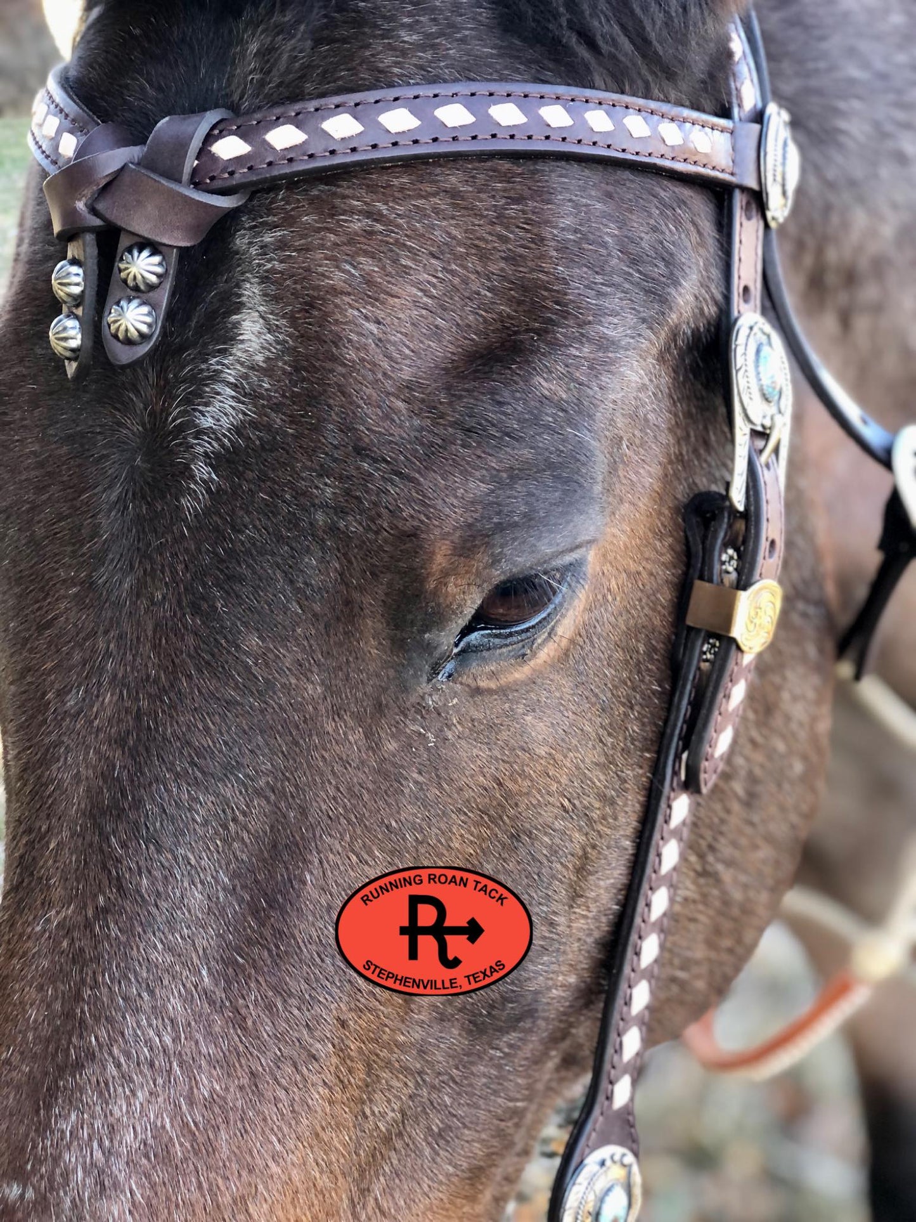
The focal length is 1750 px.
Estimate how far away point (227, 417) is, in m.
0.517
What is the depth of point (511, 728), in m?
0.553
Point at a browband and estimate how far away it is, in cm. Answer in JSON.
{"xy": [317, 144], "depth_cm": 52.5}
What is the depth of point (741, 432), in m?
0.589
